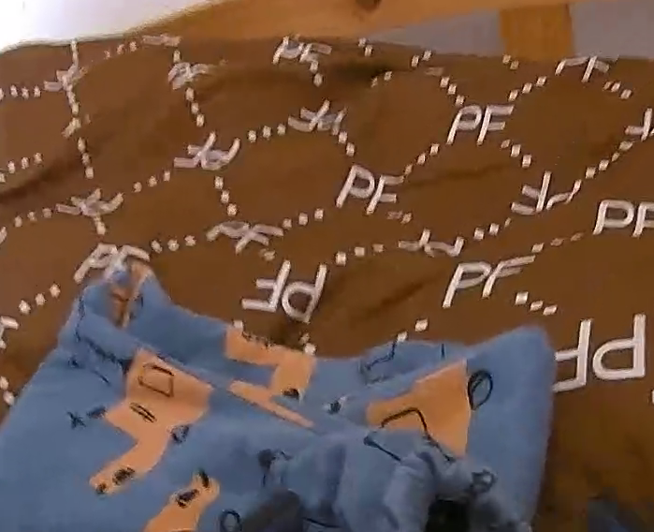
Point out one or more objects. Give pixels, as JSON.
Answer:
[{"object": "pants", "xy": [252, 415]}]

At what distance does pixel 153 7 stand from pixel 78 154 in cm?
27.8

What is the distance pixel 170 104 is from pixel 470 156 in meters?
0.19

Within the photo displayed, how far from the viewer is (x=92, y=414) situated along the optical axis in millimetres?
231

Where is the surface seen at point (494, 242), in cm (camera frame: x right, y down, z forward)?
(7.7, -1.2, 31.7)

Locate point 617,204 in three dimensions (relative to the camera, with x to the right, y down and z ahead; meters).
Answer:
(0.131, -0.030, 0.299)

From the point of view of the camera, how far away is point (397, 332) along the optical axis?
0.27m

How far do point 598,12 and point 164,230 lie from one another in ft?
0.99

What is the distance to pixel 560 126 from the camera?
38.0cm

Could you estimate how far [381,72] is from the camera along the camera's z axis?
0.45 meters

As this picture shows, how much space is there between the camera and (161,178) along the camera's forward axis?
0.41 meters

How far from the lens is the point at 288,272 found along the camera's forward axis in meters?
0.32

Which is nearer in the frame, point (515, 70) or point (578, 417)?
point (578, 417)

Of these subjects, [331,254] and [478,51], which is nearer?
[331,254]

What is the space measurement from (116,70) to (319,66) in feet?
0.49

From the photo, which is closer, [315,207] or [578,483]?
[578,483]

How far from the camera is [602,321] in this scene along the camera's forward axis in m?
0.21

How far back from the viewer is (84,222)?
1.255 feet
